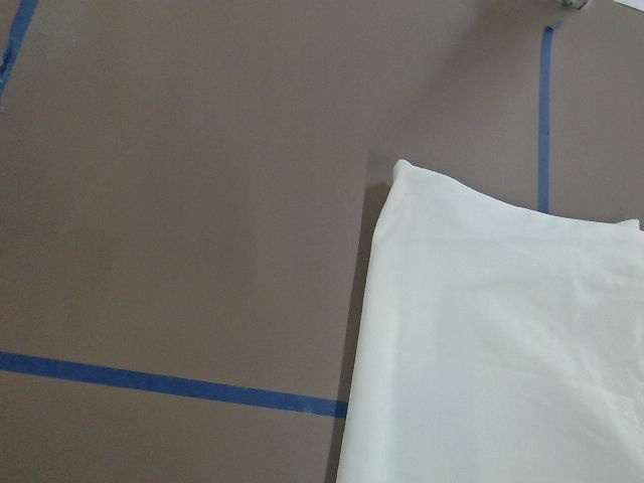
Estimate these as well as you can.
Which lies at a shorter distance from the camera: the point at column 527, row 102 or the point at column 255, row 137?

The point at column 255, row 137

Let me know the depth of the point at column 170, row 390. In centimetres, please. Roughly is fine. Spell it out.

Twenty-eight centimetres

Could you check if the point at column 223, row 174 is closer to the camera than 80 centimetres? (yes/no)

Yes

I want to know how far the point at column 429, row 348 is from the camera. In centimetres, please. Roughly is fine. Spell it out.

Thirty-two centimetres

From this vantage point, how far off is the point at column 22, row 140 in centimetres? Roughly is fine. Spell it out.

Twenty-nine centimetres

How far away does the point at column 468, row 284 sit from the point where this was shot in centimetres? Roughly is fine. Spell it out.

Thirty-four centimetres

